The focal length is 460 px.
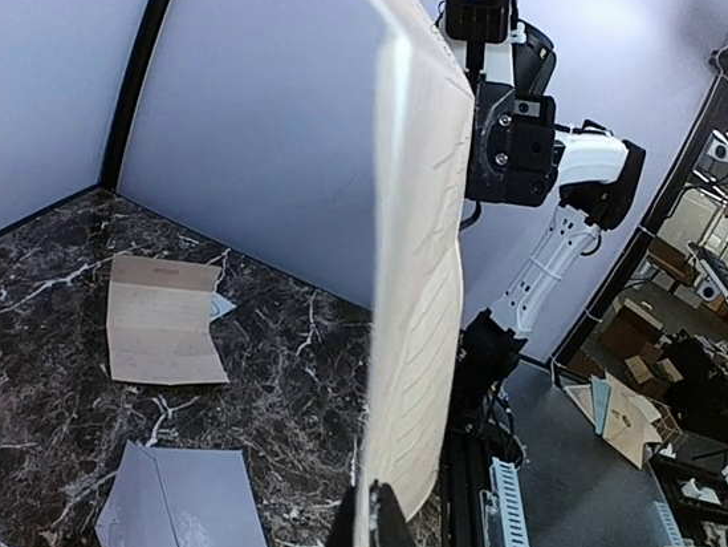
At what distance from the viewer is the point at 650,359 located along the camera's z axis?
320.7cm

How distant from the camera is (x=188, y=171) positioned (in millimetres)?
825

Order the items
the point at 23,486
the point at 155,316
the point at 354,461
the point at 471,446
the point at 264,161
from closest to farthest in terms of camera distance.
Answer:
the point at 23,486
the point at 354,461
the point at 155,316
the point at 471,446
the point at 264,161

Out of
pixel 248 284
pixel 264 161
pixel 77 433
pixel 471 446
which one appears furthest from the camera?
pixel 264 161

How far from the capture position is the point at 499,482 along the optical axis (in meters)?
0.558

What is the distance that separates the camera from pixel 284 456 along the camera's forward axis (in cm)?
46.9

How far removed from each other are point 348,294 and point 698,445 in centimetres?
333.5

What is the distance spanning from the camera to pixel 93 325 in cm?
49.1

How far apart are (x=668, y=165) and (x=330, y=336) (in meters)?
0.691

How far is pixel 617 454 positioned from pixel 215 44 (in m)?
1.064

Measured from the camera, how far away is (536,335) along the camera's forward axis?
898 millimetres

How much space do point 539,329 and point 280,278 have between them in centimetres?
53.0

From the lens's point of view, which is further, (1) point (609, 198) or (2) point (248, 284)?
(2) point (248, 284)

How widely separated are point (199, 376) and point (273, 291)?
258 millimetres

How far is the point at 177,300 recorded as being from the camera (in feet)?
1.826

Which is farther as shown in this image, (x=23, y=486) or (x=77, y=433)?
(x=77, y=433)

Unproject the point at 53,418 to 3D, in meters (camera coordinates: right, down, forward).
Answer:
(-0.306, 0.146, 0.363)

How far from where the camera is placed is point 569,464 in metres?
0.652

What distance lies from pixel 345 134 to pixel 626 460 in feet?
2.626

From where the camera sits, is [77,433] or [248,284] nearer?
[77,433]

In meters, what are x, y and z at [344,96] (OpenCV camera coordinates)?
(-0.034, -0.302, 0.738)

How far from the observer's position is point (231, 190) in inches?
32.65

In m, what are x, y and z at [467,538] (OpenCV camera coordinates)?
(0.120, 0.306, 0.458)
